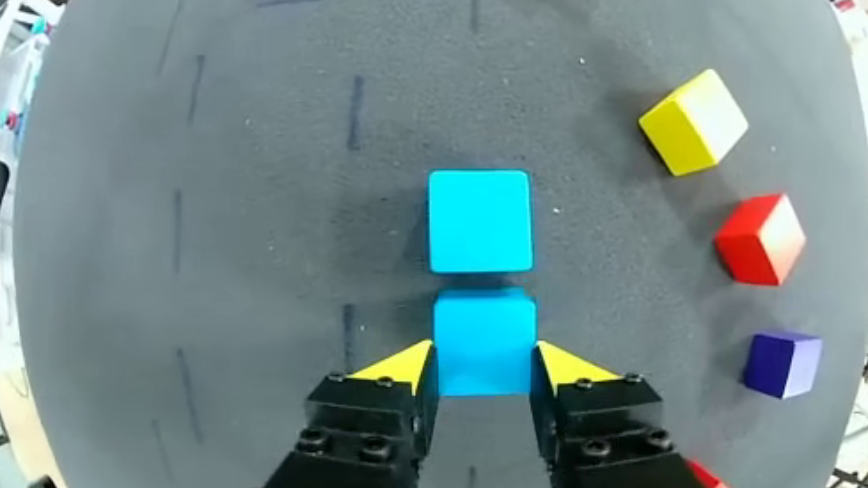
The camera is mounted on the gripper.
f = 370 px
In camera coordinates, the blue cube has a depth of 10.2 cm.
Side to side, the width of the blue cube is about 2.9 cm.
